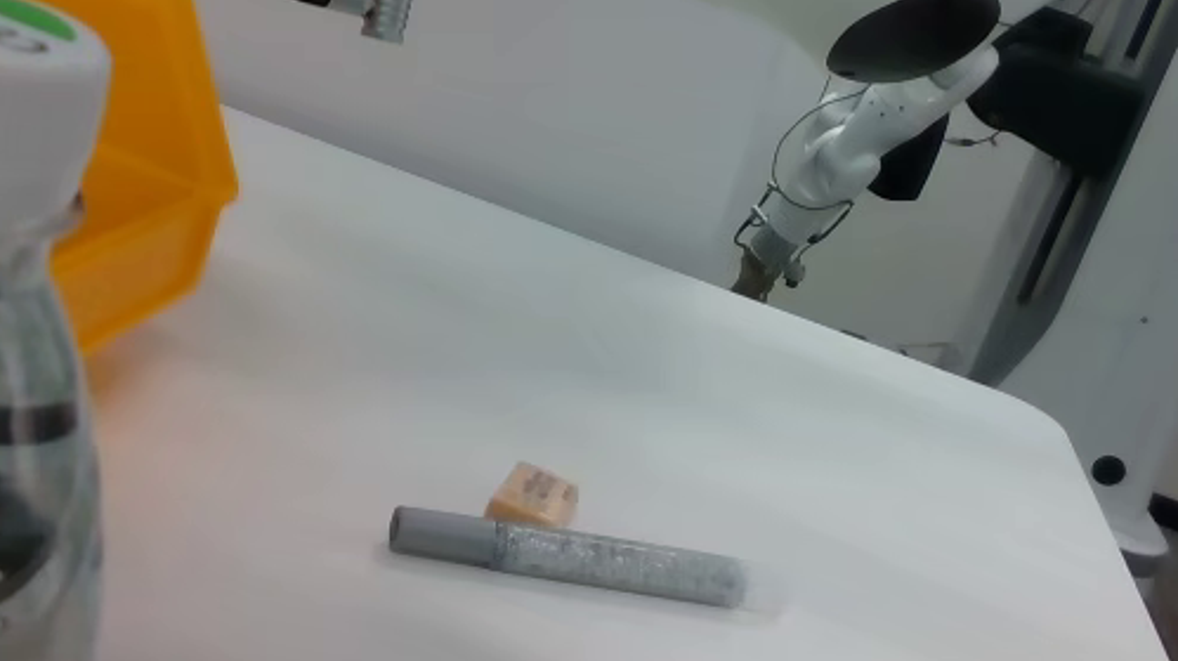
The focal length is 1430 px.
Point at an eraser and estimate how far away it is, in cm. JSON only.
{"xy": [534, 496], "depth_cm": 44.5}
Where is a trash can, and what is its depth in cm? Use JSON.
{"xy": [164, 123], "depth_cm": 47.9}
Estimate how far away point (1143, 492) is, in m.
2.01
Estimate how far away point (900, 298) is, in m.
2.78
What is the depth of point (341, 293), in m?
0.60
